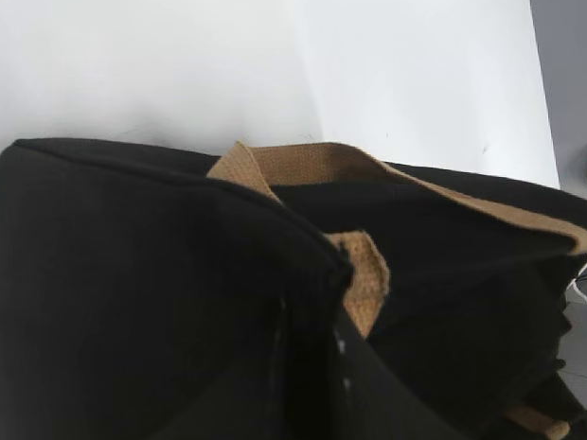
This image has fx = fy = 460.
### depth of the point at 521,141
Roughly is fine.
51 centimeters.

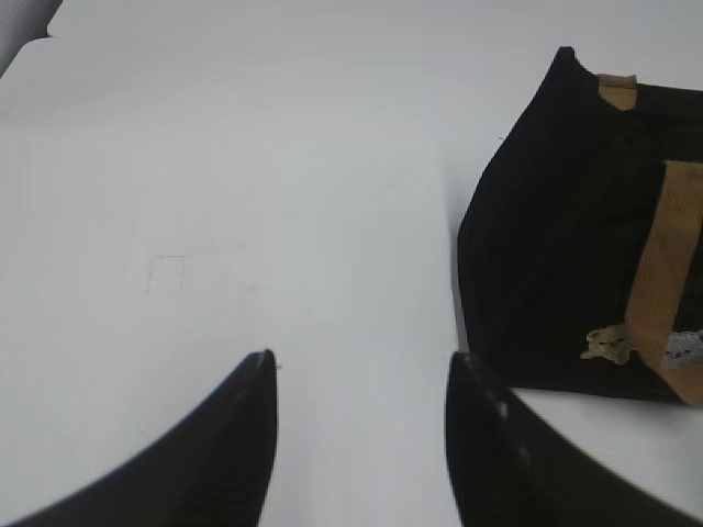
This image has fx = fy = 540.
### depth of the point at 80,155
Roughly is fine.
55 centimeters.

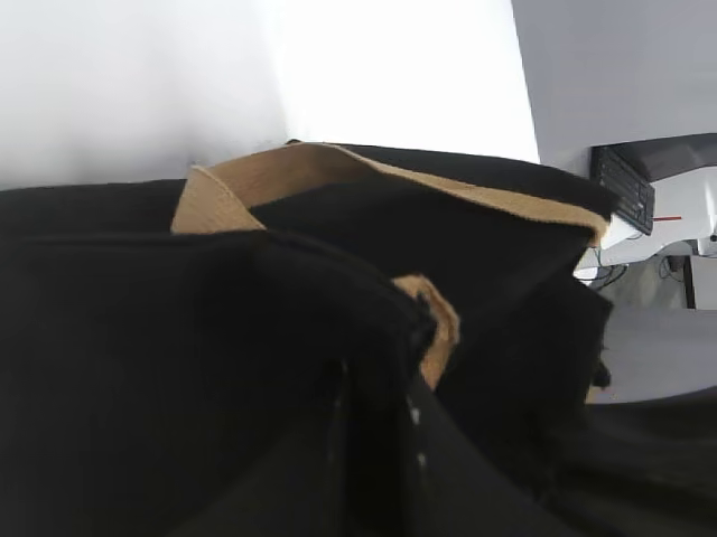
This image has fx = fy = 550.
### depth of the point at 410,105
Roughly is fine.
41 centimeters.

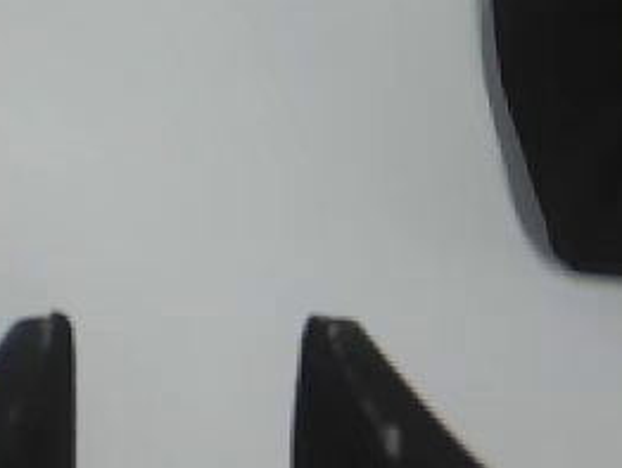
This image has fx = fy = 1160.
### depth of the point at 67,79
Roughly is fine.
47 centimeters.

